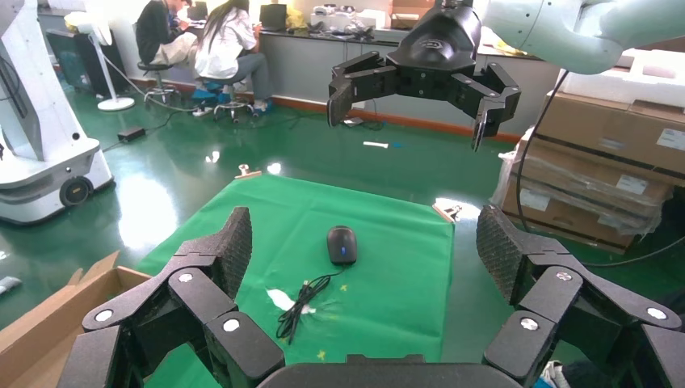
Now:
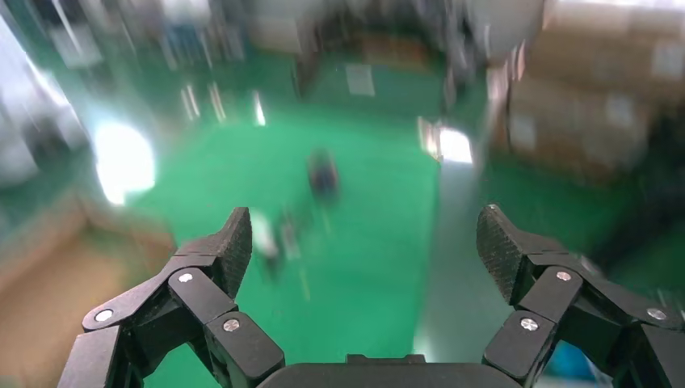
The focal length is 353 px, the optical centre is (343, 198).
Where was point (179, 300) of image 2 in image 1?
on the gripper
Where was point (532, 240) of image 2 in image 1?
on the gripper
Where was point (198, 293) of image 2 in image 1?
on the gripper
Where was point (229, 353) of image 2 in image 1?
on the gripper
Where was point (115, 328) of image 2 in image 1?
on the gripper
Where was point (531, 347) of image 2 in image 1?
on the gripper
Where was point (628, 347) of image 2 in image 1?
on the gripper
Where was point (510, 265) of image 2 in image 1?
on the gripper
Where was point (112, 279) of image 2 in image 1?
out of view
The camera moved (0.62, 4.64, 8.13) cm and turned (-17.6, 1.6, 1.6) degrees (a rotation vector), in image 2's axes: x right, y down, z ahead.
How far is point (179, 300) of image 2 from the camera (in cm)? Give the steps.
In image 1: it moves with the camera, so can't triangulate
Depth by eye ≈ 9.9 cm
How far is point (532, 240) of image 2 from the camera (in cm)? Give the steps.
In image 1: it moves with the camera, so can't triangulate
Depth by eye ≈ 12.4 cm
